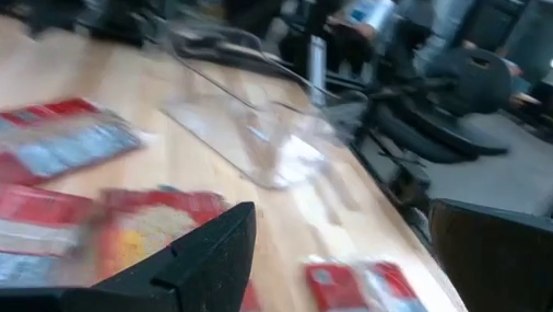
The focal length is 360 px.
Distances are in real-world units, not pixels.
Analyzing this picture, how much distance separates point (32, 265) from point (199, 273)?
238 mm

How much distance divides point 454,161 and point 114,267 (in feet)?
4.09

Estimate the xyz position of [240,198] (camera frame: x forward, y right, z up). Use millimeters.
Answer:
(406, -39, -48)

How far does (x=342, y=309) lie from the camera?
0.31m

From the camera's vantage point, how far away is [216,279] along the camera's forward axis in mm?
80

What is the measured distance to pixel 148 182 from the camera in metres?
0.38

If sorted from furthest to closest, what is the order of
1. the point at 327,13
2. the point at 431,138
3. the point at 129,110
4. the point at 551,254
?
the point at 431,138 → the point at 327,13 → the point at 129,110 → the point at 551,254

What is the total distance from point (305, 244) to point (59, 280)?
228 mm

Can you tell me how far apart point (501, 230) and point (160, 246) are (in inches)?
11.03

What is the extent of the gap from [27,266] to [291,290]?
0.20m

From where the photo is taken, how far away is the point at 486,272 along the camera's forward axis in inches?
2.82

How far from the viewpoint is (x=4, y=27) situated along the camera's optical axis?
579 mm

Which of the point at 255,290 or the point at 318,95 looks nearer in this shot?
the point at 255,290

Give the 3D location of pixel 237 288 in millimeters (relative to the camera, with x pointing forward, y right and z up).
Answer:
(92, -10, -34)

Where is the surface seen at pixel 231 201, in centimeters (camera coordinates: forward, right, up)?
(39.9, -4.9, -5.1)

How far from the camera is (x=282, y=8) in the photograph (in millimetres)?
746

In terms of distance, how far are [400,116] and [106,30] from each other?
1.05 m

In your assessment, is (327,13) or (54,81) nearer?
(54,81)

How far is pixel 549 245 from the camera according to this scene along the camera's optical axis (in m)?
0.06

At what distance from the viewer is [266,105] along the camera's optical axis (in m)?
0.65

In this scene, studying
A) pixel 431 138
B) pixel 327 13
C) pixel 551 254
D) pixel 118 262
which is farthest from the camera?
pixel 431 138

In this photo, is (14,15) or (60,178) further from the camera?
(14,15)

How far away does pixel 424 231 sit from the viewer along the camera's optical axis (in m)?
0.44
